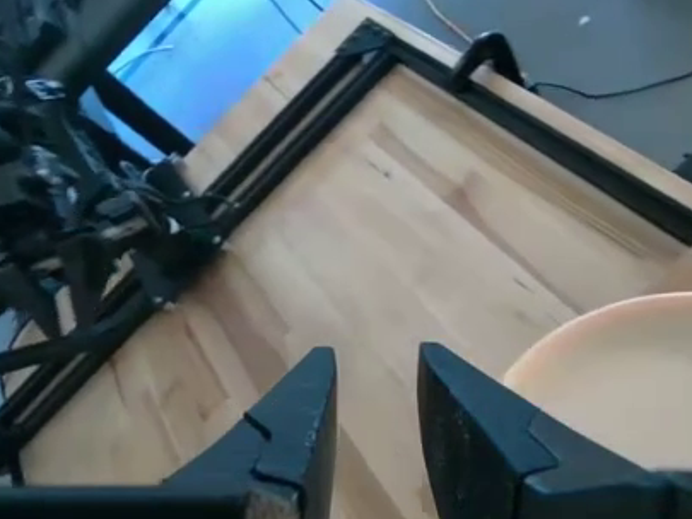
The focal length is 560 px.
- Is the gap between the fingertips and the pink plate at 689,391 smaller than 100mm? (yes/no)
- no
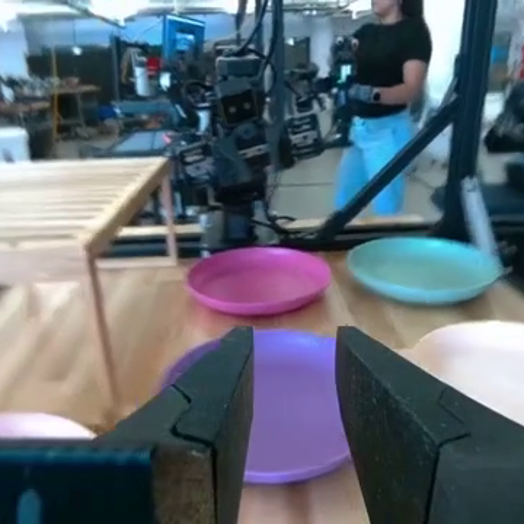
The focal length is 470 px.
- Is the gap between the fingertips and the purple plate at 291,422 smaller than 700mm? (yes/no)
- yes
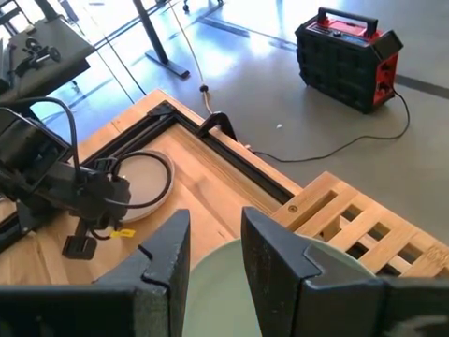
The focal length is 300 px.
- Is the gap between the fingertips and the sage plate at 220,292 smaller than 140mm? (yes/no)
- no
